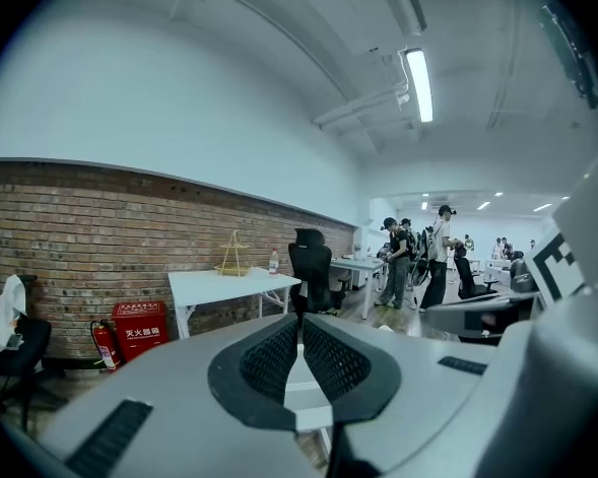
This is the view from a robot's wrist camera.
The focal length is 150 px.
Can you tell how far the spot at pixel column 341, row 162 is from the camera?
255.4 centimeters.
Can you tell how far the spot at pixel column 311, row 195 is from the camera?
192.4 centimeters.
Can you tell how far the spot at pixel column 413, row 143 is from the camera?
244.2 centimeters.
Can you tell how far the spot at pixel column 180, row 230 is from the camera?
98.6 centimeters.
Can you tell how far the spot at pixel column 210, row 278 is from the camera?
94.2 centimeters.
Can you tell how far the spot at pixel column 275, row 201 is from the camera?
152.0 centimeters.
